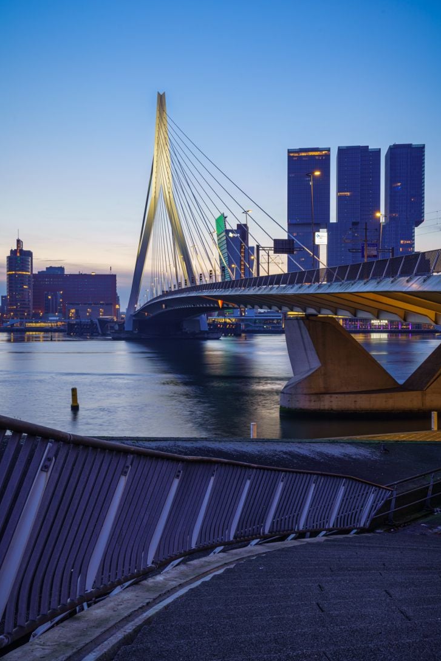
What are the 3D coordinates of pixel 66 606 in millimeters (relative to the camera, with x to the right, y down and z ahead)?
(-754, 1348, 3034)

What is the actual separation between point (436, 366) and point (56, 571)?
3305 cm

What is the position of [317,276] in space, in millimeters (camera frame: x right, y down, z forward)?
(4579, -2523, 29229)

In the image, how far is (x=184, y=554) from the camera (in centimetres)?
490

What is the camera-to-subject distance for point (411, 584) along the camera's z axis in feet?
14.6

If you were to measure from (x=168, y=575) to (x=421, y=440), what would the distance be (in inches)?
594

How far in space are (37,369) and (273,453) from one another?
52.4 meters

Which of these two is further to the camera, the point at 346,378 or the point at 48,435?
the point at 346,378

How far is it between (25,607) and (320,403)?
31882mm

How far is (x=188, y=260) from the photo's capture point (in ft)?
222

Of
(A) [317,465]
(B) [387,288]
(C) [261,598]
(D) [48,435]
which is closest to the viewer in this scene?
(D) [48,435]

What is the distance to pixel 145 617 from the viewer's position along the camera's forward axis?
3.20 m

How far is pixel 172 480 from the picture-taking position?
4447mm

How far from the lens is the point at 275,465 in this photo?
45.6 feet

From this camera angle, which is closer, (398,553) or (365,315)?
(398,553)

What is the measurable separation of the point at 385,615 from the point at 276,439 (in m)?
13.1

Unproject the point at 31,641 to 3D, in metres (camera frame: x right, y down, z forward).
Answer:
(-0.83, 1.37, 2.72)

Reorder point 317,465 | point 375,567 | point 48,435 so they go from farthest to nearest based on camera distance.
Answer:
point 317,465 > point 375,567 > point 48,435

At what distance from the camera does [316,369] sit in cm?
3513

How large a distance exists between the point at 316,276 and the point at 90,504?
26.9 m

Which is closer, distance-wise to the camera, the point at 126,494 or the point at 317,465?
the point at 126,494

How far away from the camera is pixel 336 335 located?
3643cm

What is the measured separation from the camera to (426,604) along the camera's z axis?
3747 mm
